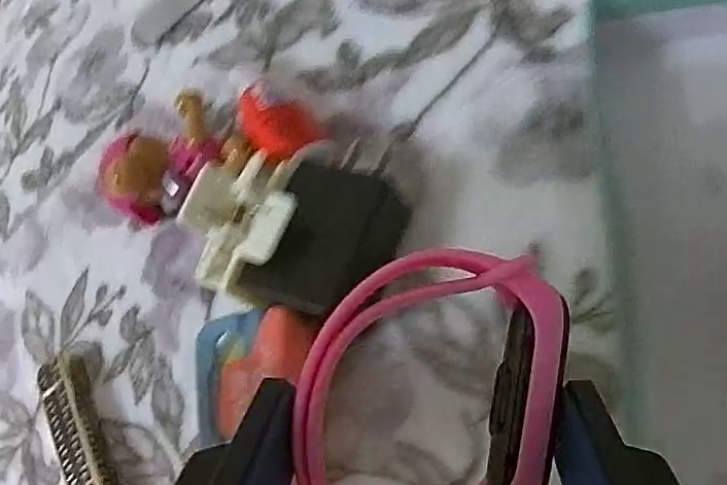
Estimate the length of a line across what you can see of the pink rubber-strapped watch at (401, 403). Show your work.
Actual size: about 4.8 cm
Edge pixels: (295, 393), (555, 418)
Size in the image = sqrt((555 - 295)^2 + (418 - 393)^2) = 261 px
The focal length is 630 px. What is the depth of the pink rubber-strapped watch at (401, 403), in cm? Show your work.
Depth = focal length * actual size / size in the image = 630 * 4.8 / 261 = 11.6 cm
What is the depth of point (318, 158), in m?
0.236
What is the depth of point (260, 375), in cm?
20.0
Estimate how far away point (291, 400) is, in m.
0.113
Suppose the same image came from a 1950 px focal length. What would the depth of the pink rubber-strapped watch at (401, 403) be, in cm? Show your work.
Depth = focal length * actual size / size in the image = 1950 * 4.8 / 261 = 35.9 cm
